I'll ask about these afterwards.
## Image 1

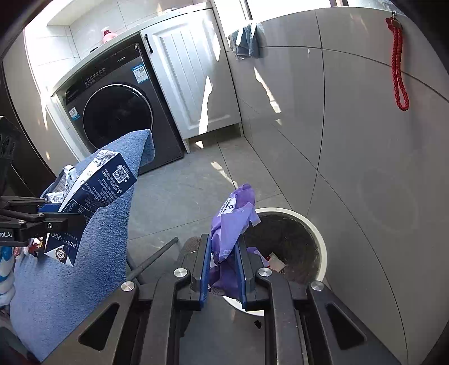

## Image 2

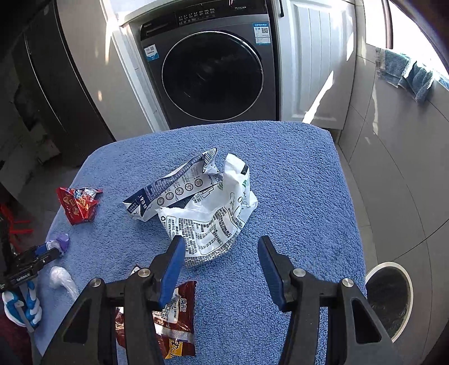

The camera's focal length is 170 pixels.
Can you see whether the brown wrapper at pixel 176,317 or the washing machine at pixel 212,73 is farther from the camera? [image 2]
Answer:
the washing machine
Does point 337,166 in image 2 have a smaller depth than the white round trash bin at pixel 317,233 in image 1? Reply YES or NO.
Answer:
YES
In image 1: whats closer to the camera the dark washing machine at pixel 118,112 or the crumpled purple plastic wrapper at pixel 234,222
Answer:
the crumpled purple plastic wrapper
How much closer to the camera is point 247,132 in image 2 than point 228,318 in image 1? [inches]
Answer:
7.1 inches
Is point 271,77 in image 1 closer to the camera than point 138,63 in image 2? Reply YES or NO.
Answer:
YES
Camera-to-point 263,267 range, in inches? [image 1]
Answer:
3.2 inches
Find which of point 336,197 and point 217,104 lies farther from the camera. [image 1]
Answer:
point 217,104
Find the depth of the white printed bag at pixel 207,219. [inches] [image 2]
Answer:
7.2 inches
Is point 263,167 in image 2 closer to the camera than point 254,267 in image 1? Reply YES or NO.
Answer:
NO
